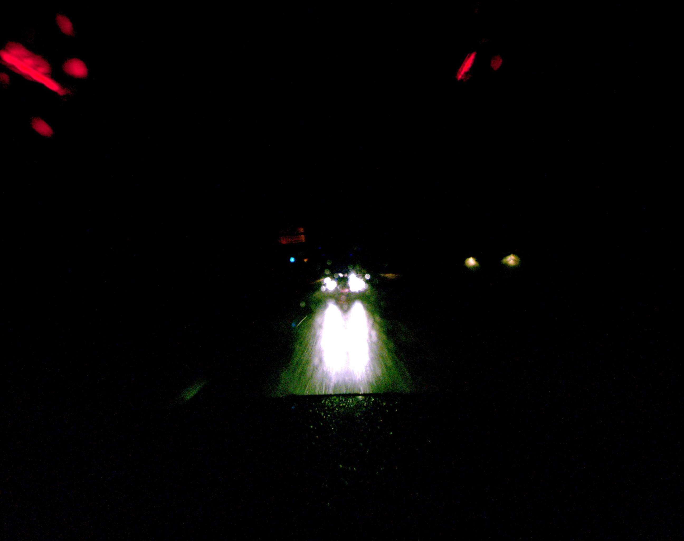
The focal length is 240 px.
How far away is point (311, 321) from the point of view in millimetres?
8080

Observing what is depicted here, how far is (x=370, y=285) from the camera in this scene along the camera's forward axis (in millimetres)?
26499

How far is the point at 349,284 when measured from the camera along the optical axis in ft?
45.1

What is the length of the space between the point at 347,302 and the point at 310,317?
4.14m

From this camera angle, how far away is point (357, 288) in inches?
576

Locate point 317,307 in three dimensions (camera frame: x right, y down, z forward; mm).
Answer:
(-1238, 1627, 11314)

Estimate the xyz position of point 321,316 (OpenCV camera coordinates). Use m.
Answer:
(-0.84, 1.62, 9.04)

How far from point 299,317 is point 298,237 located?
9.04 metres

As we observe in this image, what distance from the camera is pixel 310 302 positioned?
13519mm

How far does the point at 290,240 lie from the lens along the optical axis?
1676 centimetres

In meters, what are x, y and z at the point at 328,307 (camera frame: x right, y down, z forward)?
(-0.71, 1.60, 11.24)

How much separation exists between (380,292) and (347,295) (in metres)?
2.75

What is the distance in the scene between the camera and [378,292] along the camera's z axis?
58.7 ft

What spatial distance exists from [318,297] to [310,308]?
4.50m

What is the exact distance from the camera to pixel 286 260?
5348 centimetres

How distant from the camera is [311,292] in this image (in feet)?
62.6
